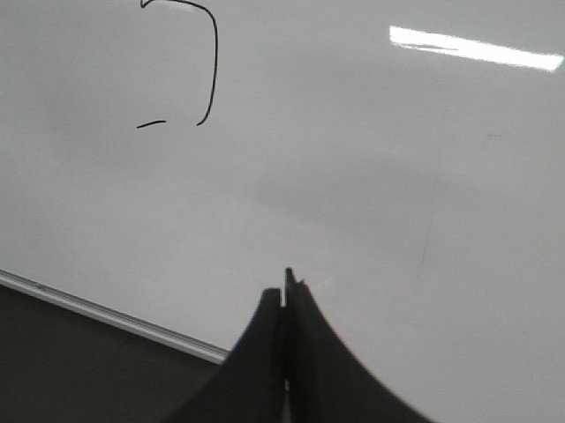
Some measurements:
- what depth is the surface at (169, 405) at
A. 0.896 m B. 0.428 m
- B. 0.428 m
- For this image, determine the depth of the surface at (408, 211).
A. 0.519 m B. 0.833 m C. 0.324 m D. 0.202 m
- C. 0.324 m
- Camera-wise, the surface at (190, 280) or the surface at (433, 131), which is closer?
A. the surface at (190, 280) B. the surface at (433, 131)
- B. the surface at (433, 131)
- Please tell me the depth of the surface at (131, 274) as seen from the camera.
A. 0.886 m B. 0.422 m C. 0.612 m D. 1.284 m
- B. 0.422 m
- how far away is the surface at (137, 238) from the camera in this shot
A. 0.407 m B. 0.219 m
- A. 0.407 m
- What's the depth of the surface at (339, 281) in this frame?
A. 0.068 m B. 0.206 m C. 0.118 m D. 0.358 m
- D. 0.358 m
